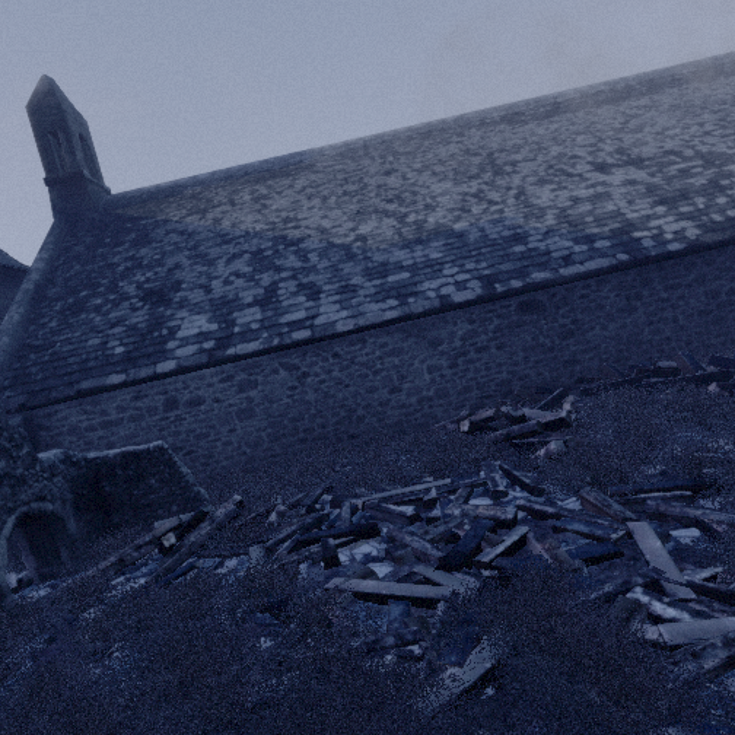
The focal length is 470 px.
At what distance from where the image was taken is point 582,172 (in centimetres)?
1353

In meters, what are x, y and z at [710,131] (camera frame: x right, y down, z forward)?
(9.75, -6.70, 14.43)

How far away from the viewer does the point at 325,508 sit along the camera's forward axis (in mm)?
7526

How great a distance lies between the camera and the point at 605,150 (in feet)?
46.9

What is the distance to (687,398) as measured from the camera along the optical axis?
26.7 feet

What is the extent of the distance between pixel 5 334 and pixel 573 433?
12.8 metres

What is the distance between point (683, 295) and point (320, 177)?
10478 mm

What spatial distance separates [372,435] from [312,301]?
3438 millimetres

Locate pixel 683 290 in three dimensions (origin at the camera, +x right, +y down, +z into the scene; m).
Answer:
(7.10, -1.70, 11.20)

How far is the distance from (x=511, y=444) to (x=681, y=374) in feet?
14.7

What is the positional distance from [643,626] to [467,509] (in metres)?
2.61

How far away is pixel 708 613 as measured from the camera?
3596 mm

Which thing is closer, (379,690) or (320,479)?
(379,690)

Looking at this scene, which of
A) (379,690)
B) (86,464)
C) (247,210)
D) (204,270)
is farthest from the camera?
(247,210)

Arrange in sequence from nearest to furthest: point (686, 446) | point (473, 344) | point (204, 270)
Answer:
1. point (686, 446)
2. point (473, 344)
3. point (204, 270)

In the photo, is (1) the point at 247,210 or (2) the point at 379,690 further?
(1) the point at 247,210

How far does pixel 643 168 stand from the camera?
13347 mm

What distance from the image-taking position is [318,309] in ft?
35.4

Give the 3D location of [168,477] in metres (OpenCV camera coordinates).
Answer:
(-3.47, 1.92, 7.79)

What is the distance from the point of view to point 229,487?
8994mm

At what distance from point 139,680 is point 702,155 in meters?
16.8

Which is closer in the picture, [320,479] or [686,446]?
[686,446]

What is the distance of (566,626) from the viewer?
341 centimetres
